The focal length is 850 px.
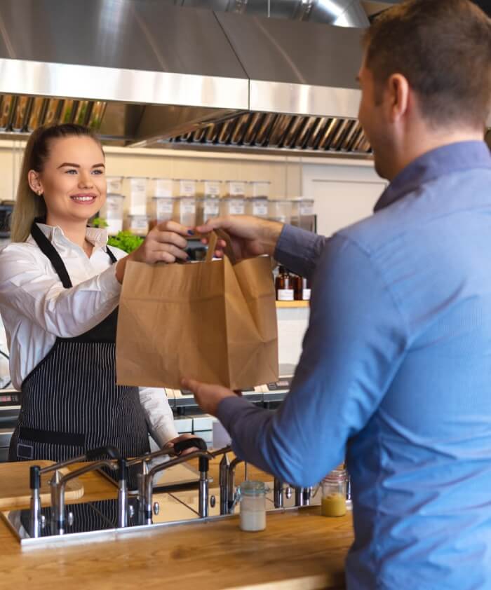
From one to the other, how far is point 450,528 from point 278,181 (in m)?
5.39

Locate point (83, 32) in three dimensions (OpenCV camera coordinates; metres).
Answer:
(-0.51, -0.82, 2.66)

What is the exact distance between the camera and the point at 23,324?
2111 millimetres

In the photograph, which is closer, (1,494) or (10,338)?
(1,494)

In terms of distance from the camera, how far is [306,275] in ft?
5.37

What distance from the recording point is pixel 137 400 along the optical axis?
2188mm

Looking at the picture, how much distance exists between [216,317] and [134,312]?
0.53 ft

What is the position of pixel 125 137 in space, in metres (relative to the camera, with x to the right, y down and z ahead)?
(-0.53, -0.69, 3.75)

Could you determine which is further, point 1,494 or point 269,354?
point 1,494

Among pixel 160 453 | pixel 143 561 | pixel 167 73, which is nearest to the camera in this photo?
pixel 143 561

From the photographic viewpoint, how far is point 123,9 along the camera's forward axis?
9.30 feet

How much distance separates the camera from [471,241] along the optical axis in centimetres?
107

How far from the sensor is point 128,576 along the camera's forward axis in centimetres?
136

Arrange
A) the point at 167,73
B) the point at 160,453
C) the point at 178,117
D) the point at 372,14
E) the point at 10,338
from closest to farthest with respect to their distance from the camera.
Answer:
the point at 160,453 < the point at 10,338 < the point at 167,73 < the point at 178,117 < the point at 372,14

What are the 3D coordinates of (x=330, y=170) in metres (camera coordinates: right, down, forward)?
(0.65, -0.96, 6.55)

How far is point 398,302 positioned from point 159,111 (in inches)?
102

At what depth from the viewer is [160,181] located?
565 cm

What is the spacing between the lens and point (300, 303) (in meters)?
4.37

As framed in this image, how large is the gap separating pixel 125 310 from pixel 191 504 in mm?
454

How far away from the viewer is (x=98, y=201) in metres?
2.26

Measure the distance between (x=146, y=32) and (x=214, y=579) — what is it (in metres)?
1.98

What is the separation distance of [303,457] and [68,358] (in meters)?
1.13

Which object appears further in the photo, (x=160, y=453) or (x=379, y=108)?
(x=160, y=453)
